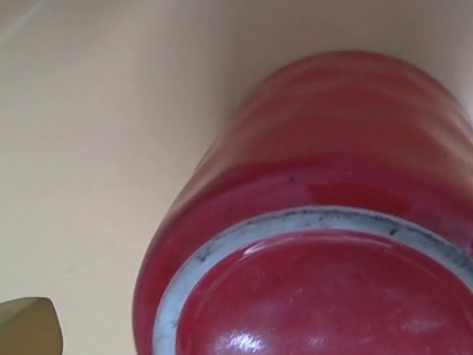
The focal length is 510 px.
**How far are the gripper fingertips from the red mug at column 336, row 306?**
0.9 cm.

